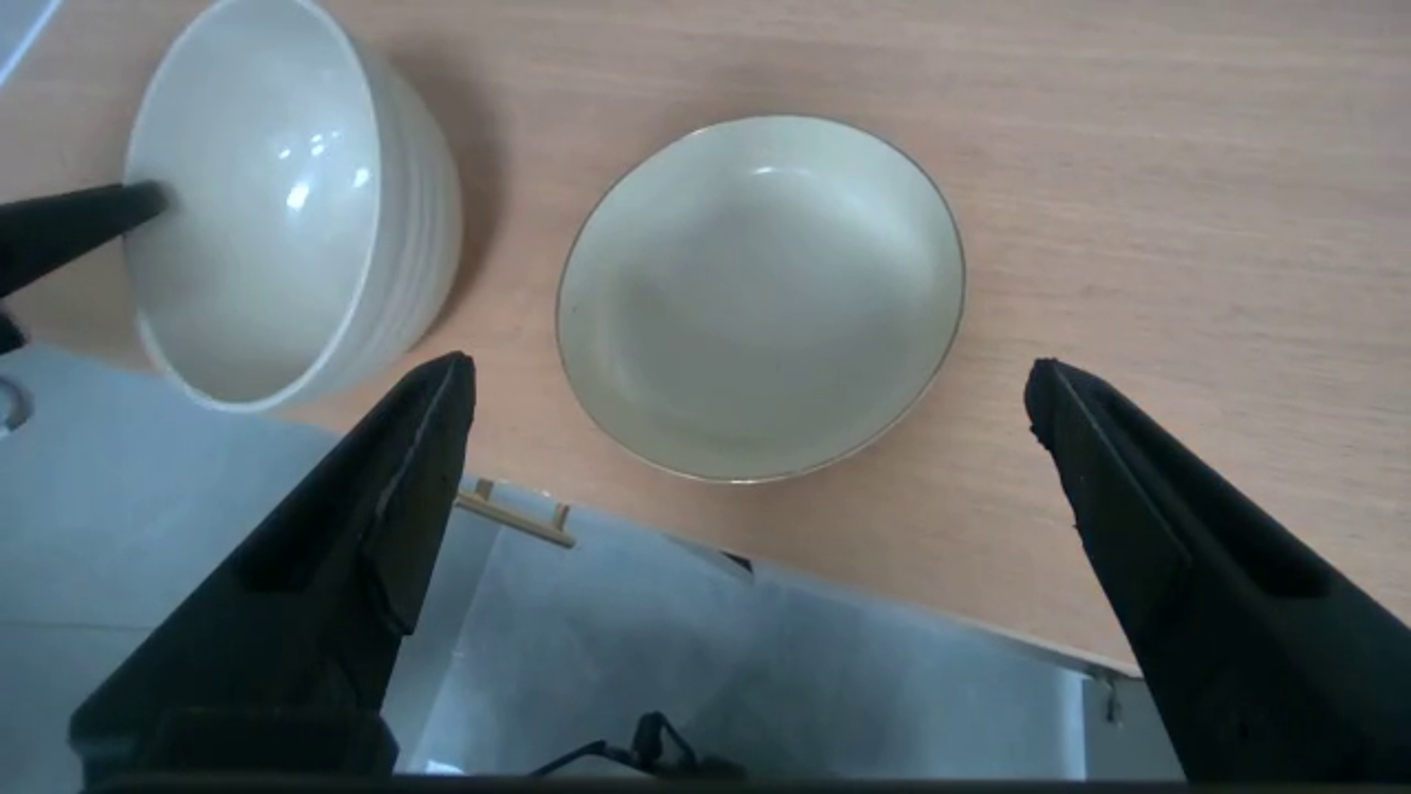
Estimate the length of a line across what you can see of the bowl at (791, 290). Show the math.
Physical size ≈ 13.6 cm
Opposite edges: (561, 348), (959, 249)
Size in the image = √((959 − 561)² + (348 − 249)²) = 410 px
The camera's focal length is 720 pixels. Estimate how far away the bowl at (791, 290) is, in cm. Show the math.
Distance = focal length × physical size / size in the image = 720 × 13.6 / 410 = 23.9 cm
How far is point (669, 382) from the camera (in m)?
0.25
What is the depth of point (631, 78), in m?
0.29
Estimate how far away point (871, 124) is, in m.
0.26
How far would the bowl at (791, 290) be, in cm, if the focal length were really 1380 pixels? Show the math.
Distance = focal length × physical size / size in the image = 1380 × 13.6 / 410 = 45.8 cm
